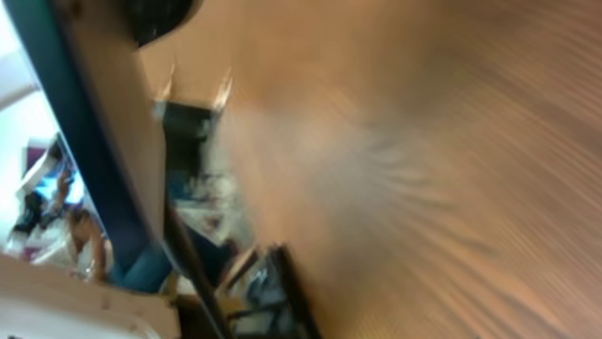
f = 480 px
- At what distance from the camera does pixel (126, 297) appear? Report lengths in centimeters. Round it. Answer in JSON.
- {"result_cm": 37}
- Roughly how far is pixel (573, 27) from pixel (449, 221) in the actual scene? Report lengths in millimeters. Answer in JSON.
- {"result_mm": 140}
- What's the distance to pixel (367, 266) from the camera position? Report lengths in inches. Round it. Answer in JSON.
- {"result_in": 17}
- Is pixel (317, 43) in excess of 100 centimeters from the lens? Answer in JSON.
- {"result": false}
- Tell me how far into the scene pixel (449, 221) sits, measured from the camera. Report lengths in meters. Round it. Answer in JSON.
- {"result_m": 0.35}
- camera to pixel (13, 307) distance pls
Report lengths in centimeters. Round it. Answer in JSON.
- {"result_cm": 30}
